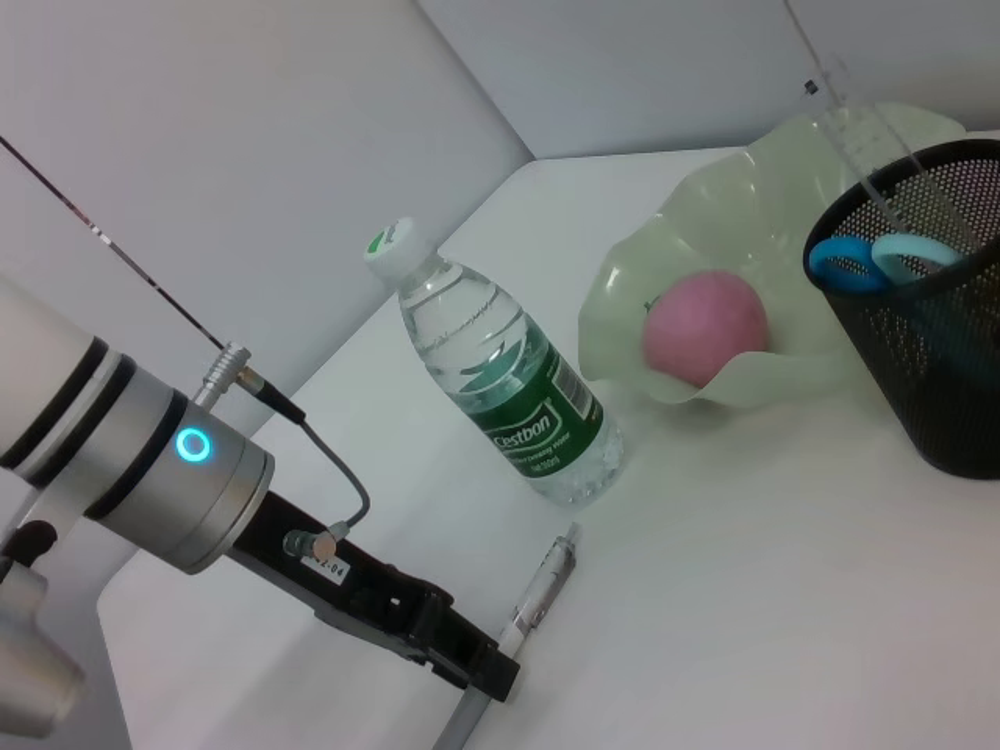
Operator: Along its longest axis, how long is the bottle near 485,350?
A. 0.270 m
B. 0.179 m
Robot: B
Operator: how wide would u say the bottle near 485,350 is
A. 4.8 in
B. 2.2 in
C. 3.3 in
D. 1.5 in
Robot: B
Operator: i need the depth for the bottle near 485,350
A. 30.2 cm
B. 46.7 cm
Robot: B
